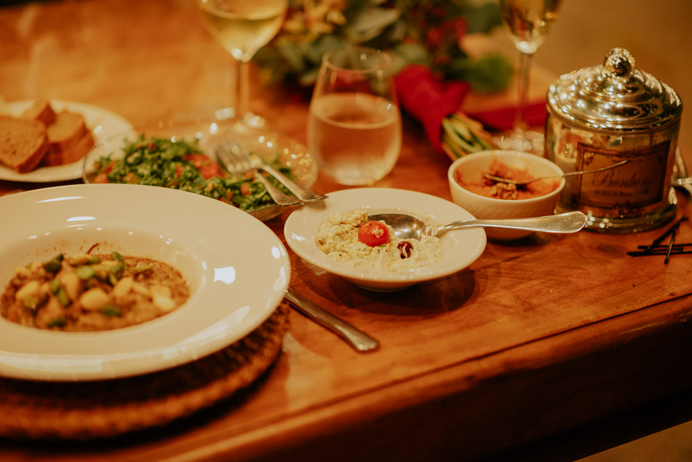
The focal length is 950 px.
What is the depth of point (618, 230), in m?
0.810
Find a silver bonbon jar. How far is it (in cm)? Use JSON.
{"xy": [612, 137], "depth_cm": 76.9}
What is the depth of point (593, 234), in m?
0.811
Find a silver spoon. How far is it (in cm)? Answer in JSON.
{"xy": [527, 224], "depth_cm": 74.0}
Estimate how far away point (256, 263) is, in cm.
67.3
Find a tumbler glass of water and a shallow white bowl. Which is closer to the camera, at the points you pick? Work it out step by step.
Tumbler glass of water: pixel (354, 116), depth ≈ 86.4 cm
Shallow white bowl: pixel (386, 203), depth ≈ 77.6 cm
Compare the depths: 77.6 < 86.4
Closer: shallow white bowl
